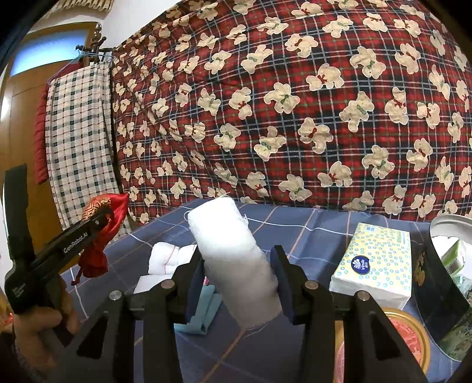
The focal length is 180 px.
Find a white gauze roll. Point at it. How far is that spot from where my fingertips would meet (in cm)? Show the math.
Where the fingertips would meet: at (239, 252), depth: about 12.9 cm
White gauze roll: at (236, 266), depth: about 9.2 cm
Forward = object depth - fingertip depth = 9.2 - 12.9 = -3.7 cm
Right of the fingertips: about -0.2 cm
Down from the fingertips: about -0.3 cm
Total distance = sqrt(forward^2 + right^2 + down^2) = sqrt((-3.7)^2 + (-0.2)^2 + (-0.3)^2) = 3.7 cm
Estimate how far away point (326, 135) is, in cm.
31.4
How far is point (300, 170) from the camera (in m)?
0.372
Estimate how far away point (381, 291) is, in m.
0.116
